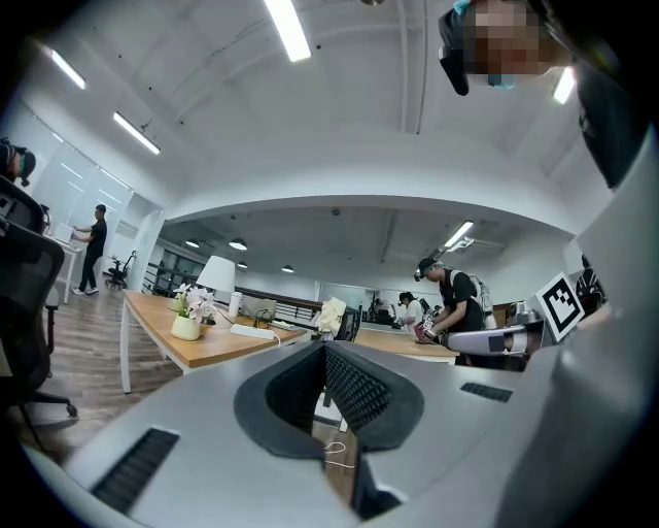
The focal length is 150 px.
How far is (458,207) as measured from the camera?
129.6 centimetres

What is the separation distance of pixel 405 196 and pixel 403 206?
0.15 m

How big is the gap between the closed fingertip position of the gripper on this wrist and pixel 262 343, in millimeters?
683

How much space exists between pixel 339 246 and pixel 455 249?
11.638 feet

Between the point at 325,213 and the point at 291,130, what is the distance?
6.670 ft

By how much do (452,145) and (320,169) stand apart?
1.89m

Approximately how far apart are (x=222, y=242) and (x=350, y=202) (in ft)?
19.47

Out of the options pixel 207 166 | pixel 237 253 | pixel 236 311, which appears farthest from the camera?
pixel 237 253

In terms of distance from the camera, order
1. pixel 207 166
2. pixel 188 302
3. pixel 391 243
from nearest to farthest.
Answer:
pixel 188 302
pixel 207 166
pixel 391 243

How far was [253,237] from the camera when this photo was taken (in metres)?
5.50

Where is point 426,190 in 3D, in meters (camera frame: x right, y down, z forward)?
(1.054, -0.782, 1.383)

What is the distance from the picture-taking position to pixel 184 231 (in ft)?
13.69

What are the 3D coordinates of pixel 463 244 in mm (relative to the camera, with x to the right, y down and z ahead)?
(3288, -466, 3007)

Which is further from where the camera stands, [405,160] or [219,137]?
[219,137]

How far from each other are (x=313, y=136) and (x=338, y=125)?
1.409ft

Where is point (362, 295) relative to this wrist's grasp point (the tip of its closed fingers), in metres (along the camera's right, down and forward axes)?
(1.448, 1.205, 5.996)

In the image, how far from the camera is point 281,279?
6.76m

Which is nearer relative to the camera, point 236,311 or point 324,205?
point 236,311

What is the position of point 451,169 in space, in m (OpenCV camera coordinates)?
(1.504, -1.144, 1.403)

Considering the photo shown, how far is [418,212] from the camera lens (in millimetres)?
3248

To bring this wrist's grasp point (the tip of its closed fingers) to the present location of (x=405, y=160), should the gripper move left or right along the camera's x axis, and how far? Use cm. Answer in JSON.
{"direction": "right", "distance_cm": 94.2}

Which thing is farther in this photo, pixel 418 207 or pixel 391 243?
pixel 391 243

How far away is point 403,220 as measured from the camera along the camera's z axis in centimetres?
362.4

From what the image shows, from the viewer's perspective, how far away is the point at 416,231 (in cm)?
393.5

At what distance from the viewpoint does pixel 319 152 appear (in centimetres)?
190.2

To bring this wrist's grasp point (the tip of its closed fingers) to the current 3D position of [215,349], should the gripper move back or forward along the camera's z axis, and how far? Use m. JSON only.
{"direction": "forward", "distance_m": 0.319}

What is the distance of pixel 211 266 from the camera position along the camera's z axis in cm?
68.8
